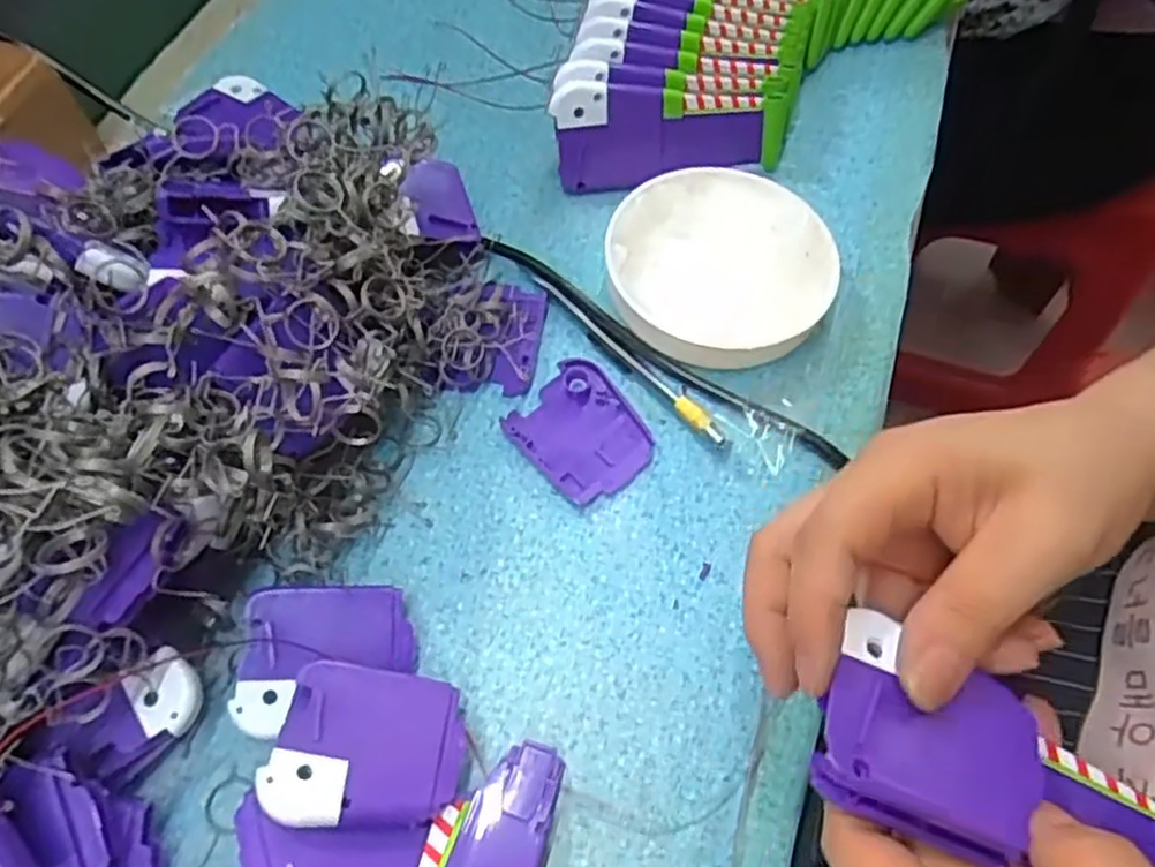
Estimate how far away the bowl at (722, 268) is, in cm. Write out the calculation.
Opposite edges: (605, 265), (841, 265)
Actual span ~ 11.3 cm
Span in pixels = 841 - 605 = 236 px
Focal length ~ 790 px
Distance = focal length * actual span / span in pixels = 790 * 11.3 / 236 = 37.8 cm
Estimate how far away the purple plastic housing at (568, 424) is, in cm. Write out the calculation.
Opposite edges: (540, 390), (630, 483)
Actual span ~ 5.7 cm
Span in pixels = sqrt((630 - 540)**2 + (483 - 390)**2) = 129 px
Distance = focal length * actual span / span in pixels = 790 * 5.7 / 129 = 34.9 cm
